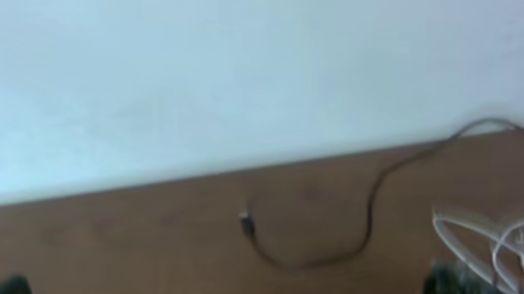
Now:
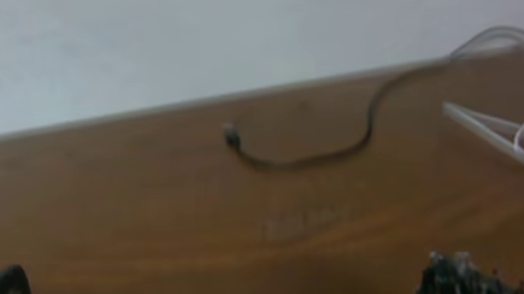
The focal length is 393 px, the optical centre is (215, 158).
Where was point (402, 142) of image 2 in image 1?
[399, 245]
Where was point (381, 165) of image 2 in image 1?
[380, 272]
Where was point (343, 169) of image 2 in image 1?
[347, 273]
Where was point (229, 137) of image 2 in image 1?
[245, 225]
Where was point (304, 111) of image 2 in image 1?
[311, 197]
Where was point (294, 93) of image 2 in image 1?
[302, 172]
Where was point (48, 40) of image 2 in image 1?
[78, 122]
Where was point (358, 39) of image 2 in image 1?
[361, 125]
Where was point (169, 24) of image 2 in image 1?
[190, 111]
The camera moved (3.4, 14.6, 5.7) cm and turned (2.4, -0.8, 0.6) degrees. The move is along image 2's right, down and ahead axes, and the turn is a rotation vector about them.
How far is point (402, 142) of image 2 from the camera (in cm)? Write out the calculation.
Same point in image 1: (399, 245)
Lens distortion: small
With the camera's turn undone = (399, 245) rotated by (-2.4, 0.8, -0.6) degrees = (409, 261)
Disparity in y = 261 - 142 = 119 px
Pixels from centre = 261 - 158 = 103 px
Depth = (focal length · move down - pixels from centre · move ahead) / disparity = (393 · 14.6 - 103 · 5.7) / 119 = (5737.8 - 587.1) / 119 = 5150.7 / 119 = 43.3 cm
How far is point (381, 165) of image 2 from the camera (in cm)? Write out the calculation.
Same point in image 1: (380, 272)
Lens distortion: small
With the camera's turn undone = (380, 272) rotated by (-2.4, 0.8, -0.6) degrees = (390, 289)
Disparity in y = 289 - 165 = 124 px
Pixels from centre = 289 - 158 = 131 px
Depth = (focal length · move down - pixels from centre · move ahead) / disparity = (393 · 14.6 - 131 · 5.7) / 124 = (5737.8 - 746.7) / 124 = 4991.1 / 124 = 40.3 cm
